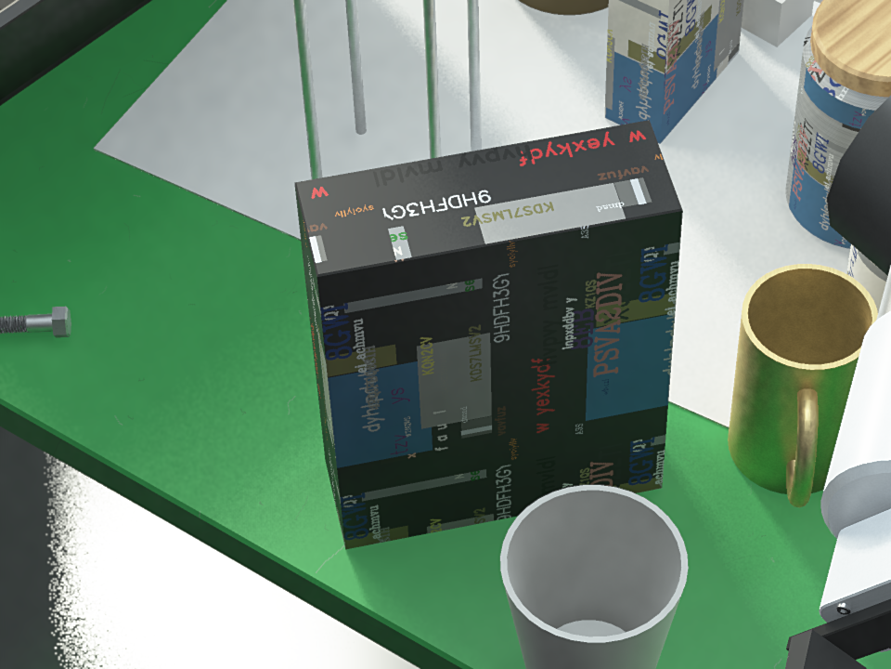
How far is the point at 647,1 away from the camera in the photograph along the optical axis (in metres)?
1.331

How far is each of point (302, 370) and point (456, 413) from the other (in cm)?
16.7

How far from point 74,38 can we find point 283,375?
0.852 feet

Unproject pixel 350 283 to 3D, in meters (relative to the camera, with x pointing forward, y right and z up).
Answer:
(1.081, -0.042, 0.022)

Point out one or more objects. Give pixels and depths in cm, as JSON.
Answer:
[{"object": "box", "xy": [491, 328], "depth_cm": 112.7}]

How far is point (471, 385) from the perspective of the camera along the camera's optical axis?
1.158m

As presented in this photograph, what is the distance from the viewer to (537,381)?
45.92 inches

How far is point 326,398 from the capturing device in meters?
1.168

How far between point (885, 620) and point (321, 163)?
0.660 metres

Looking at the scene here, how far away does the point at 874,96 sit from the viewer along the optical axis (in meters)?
1.261

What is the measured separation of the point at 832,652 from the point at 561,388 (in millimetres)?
358

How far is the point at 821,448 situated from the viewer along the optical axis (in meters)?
1.224

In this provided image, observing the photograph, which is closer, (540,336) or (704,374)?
(540,336)

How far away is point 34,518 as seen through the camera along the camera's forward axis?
2149 millimetres

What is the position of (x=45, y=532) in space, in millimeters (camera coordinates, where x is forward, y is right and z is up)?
(2139, -351, -174)

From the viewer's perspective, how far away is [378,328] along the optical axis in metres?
1.110

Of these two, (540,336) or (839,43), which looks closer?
(540,336)
